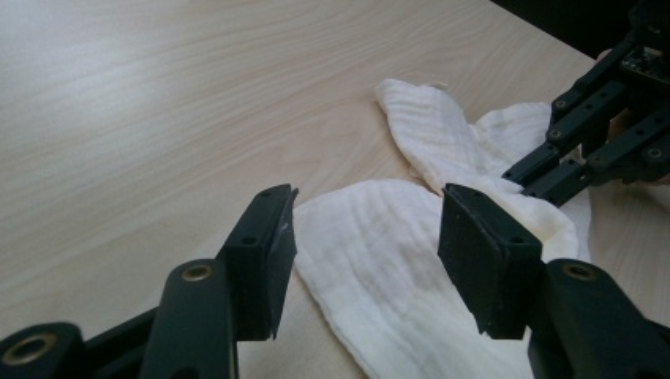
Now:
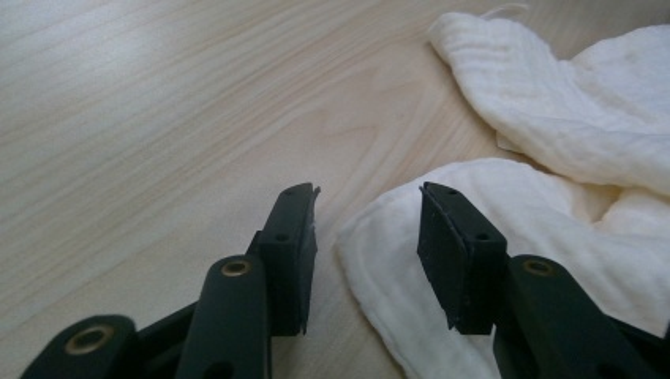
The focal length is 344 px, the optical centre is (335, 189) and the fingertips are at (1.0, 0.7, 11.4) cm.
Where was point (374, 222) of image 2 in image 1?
[311, 214]
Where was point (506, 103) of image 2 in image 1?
[420, 146]
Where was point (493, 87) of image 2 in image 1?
[413, 134]
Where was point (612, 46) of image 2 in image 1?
[499, 114]
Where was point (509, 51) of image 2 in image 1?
[429, 109]
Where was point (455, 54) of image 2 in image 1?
[390, 107]
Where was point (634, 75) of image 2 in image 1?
[512, 135]
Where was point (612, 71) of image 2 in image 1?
[498, 132]
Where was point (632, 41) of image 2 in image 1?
[512, 112]
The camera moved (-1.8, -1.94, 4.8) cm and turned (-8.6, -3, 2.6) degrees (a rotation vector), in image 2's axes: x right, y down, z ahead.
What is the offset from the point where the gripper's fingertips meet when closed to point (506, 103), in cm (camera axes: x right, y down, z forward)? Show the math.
In image 1: (420, 146)
Lens distortion: small
Without the rotation = (420, 146) rotated by (8.6, 3, -2.6) degrees = (439, 87)
Shift in x = 439 - 506 = -67 px
Pixels from centre = 439 - 335 = 104 px
Depth = (focal length × move right - pixels from centre × move ahead) / shift = (344 × (-1.8) - 104 × 4.8) / (-67) = (-619.2 - 499.2) / (-67) = -1118.4 / (-67) = 16.7 cm
Right of the camera = (x - centre x) × depth / focal length = (506 - 335) × 16.7 / 344 = 8.3 cm
Down from the camera = (y - centre y) × depth / focal length = (103 - 189) × 16.7 / 344 = -4.2 cm
Offset = (right, down, depth) - fingertips = (8.3, -4.2, 16.7) - (1.0, 0.7, 11.4) = (7.3, -4.9, 5.3) cm
If I closed now, would that point be between the fingertips? no
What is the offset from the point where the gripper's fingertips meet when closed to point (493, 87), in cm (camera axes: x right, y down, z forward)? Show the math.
In image 1: (413, 134)
Lens distortion: small
Without the rotation = (413, 134) rotated by (8.6, 3, -2.6) degrees = (432, 74)
Shift in x = 432 - 493 = -61 px
Pixels from centre = 432 - 335 = 97 px
Depth = (focal length × move right - pixels from centre × move ahead) / shift = (344 × (-1.8) - 97 × 4.8) / (-61) = (-619.2 - 465.6) / (-61) = -1084.8 / (-61) = 17.8 cm
Right of the camera = (x - centre x) × depth / focal length = (493 - 335) × 17.8 / 344 = 8.2 cm
Down from the camera = (y - centre y) × depth / focal length = (87 - 189) × 17.8 / 344 = -5.3 cm
Offset = (right, down, depth) - fingertips = (8.2, -5.3, 17.8) - (1.0, 0.7, 11.4) = (7.2, -6.0, 6.4) cm
If I closed now, would that point be between the fingertips? no
